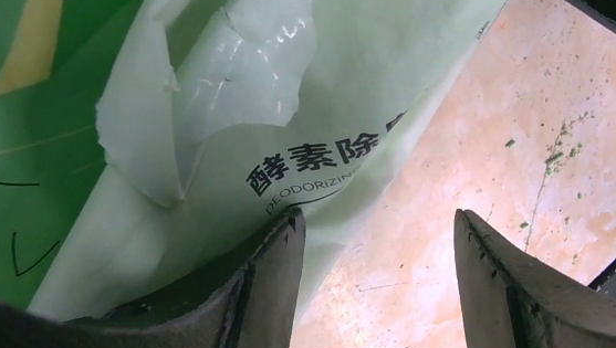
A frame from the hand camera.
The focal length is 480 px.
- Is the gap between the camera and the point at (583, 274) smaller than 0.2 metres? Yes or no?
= No.
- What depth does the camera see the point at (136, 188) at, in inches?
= 4.2
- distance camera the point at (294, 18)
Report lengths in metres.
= 0.095
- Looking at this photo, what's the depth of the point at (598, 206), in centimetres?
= 25.9
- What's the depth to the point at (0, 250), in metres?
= 0.118
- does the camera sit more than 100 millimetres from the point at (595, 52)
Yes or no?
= Yes.
